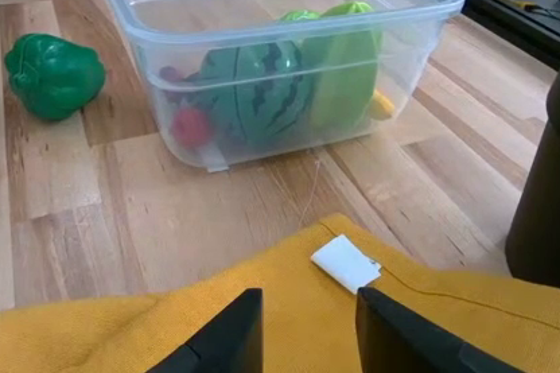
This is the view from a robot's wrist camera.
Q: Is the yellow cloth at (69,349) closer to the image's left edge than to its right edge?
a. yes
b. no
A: a. yes
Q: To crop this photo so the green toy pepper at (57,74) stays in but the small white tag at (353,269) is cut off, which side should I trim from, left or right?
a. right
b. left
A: a. right
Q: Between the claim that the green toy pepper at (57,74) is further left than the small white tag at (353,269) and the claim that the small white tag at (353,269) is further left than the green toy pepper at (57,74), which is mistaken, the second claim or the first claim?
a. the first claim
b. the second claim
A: b. the second claim
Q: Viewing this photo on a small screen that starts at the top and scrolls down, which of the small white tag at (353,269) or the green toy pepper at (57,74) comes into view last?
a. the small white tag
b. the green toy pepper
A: a. the small white tag
